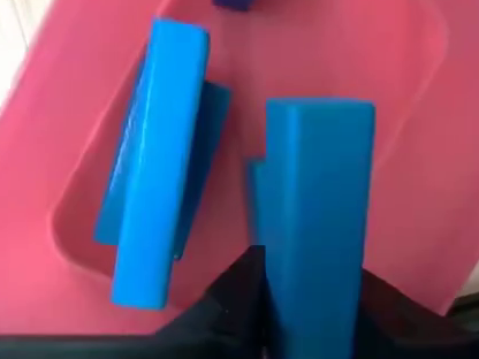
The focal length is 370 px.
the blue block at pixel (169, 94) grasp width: 14 millimeters
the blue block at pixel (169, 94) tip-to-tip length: 72 millimeters
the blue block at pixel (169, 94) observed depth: 90 millimeters
